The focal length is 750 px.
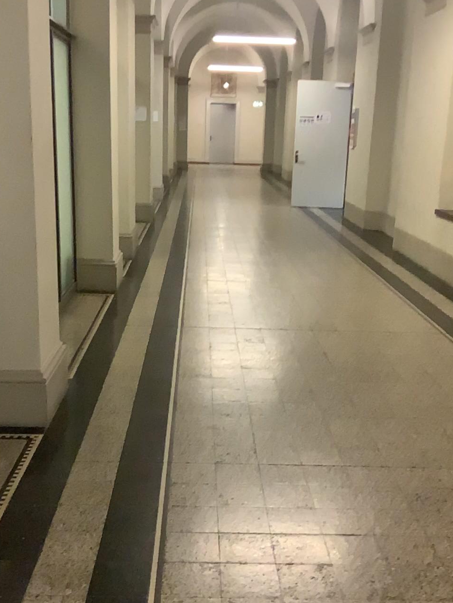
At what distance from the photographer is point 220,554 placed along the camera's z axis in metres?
2.69

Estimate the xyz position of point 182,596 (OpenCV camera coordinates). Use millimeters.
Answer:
(-146, 969, 2433)

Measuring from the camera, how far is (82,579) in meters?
2.51

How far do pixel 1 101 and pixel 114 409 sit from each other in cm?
163

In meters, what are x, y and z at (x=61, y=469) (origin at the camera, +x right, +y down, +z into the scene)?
(-0.73, 0.75, 3.31)

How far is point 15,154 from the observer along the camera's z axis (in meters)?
3.52

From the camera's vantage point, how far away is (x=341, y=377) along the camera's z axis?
4.55m

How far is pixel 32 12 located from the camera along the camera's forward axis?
338cm

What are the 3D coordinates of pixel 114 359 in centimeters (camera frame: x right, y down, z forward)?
(-70, 37, 471)

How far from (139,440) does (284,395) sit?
1001 mm

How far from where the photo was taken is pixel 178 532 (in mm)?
2814

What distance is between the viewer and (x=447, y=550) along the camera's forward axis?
277 centimetres

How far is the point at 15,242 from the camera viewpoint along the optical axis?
11.8 feet

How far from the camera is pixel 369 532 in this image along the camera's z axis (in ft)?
9.42
